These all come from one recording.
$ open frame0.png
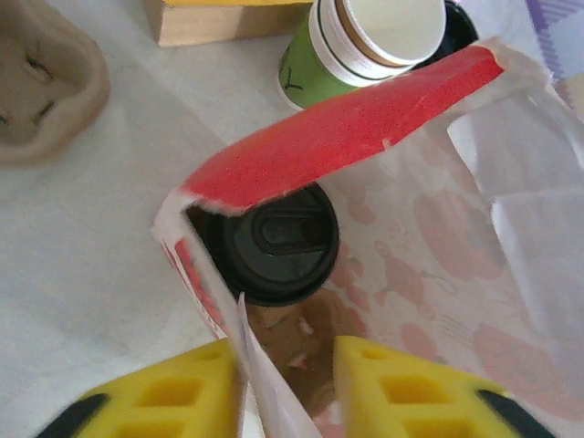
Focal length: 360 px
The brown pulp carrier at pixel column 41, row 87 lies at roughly twenty-six centimetres from the camera.
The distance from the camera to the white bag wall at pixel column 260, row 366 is eight centimetres.
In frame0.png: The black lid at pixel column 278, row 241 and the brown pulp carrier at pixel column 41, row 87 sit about twenty-one centimetres from each other.
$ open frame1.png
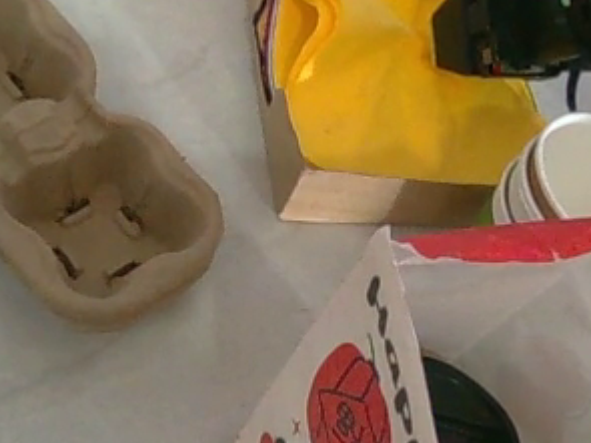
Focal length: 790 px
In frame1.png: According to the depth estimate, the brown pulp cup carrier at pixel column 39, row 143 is forty-one centimetres from the camera.
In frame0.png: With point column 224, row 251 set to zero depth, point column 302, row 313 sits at twelve centimetres.
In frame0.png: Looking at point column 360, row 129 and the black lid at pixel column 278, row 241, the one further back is the black lid at pixel column 278, row 241.
